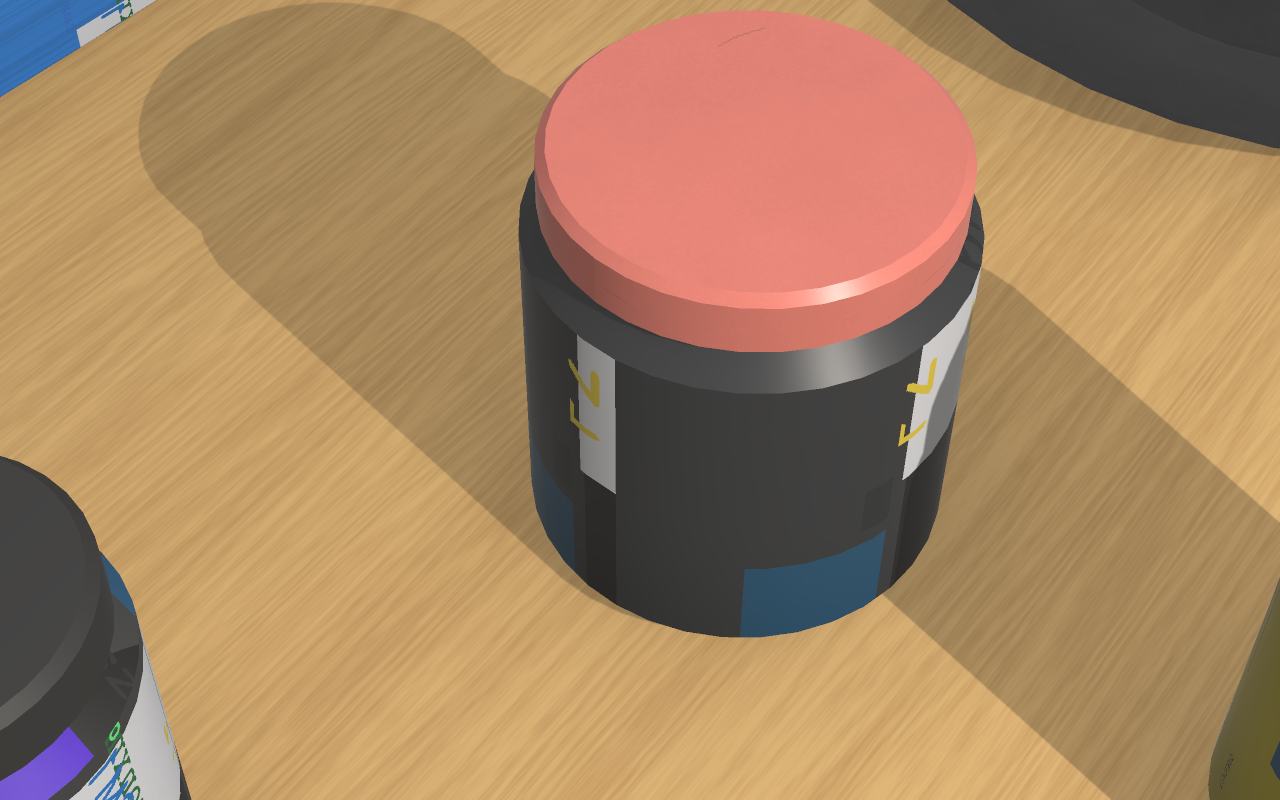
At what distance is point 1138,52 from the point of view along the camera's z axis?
546 millimetres

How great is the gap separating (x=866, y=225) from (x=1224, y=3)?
24.4 cm

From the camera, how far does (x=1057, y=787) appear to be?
41.4 cm

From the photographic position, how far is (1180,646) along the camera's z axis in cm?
43.6

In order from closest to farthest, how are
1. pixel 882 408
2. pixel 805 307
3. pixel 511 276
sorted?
pixel 805 307, pixel 882 408, pixel 511 276

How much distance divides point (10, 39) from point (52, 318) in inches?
3.51

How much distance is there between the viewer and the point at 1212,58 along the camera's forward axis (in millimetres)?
551

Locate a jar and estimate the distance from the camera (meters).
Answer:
[746,317], 0.364 meters

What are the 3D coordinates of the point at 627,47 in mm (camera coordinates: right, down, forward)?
(-2, -68, 406)

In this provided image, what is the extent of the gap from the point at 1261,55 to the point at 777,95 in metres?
0.21

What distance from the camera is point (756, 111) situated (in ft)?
1.29

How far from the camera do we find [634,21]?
572 mm

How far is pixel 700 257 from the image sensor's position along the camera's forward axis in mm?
368

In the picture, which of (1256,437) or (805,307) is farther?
(1256,437)

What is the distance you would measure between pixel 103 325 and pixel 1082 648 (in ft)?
0.78

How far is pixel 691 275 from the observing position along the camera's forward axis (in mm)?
365

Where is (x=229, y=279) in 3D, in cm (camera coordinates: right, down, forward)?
(-9.9, -2.9, 50.6)

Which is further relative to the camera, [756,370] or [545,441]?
[545,441]
